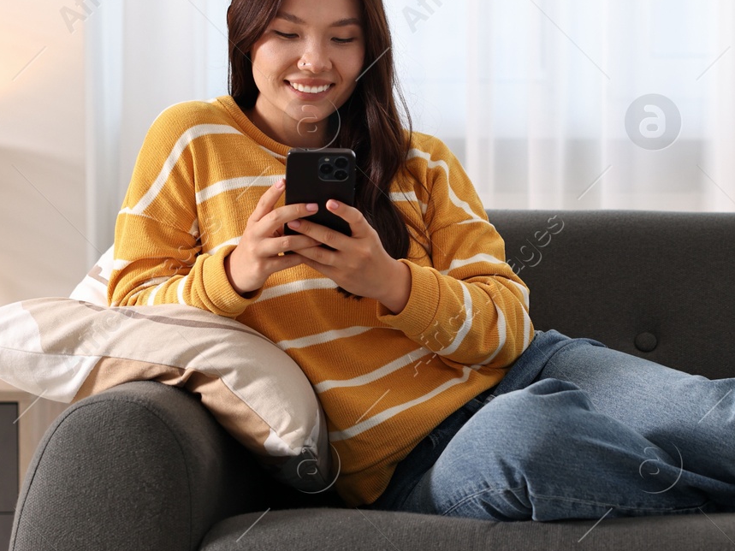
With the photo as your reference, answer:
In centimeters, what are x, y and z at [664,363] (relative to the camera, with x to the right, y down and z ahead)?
(47, 14, 174)

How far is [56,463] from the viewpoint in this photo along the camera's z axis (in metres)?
1.27

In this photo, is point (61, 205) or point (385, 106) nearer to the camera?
point (385, 106)

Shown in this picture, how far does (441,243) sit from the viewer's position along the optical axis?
155 centimetres

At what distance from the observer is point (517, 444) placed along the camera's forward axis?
1.23 metres

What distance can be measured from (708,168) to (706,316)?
580 mm

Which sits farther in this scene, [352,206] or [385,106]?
[385,106]

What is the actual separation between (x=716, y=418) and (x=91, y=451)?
72cm

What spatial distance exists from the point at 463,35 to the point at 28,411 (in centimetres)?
110

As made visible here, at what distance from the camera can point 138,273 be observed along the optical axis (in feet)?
4.87

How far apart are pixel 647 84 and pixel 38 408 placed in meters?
1.31

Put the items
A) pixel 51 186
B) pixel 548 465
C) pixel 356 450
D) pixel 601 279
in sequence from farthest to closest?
pixel 51 186, pixel 601 279, pixel 356 450, pixel 548 465

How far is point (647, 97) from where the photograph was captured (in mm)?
2244

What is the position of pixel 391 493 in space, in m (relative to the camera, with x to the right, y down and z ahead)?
(0.03, 0.28, 1.45)

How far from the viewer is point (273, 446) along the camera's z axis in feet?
4.36

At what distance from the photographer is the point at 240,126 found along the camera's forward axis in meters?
1.55

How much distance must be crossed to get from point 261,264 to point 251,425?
0.61 ft

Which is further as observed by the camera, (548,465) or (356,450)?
(356,450)

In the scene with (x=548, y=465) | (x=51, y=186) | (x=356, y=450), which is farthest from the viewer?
(x=51, y=186)

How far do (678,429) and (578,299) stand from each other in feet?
1.56

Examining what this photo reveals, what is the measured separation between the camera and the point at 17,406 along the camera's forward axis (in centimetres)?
205

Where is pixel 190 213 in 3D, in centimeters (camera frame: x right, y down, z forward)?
(-23, -8, 151)

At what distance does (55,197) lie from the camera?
2.38 meters
